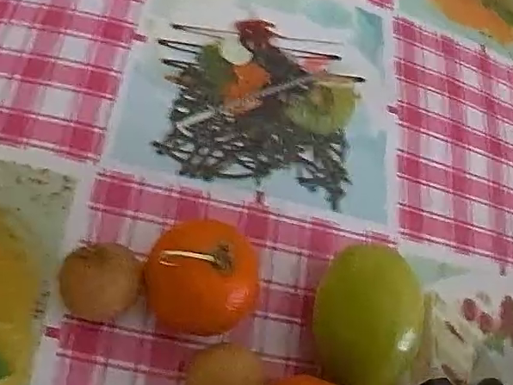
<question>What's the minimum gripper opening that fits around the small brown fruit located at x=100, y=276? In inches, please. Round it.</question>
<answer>1in</answer>
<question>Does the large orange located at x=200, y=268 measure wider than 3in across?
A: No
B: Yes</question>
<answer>A</answer>
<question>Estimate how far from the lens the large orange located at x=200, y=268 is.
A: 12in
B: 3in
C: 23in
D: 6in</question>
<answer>D</answer>
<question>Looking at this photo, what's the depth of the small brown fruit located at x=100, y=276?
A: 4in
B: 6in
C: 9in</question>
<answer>B</answer>
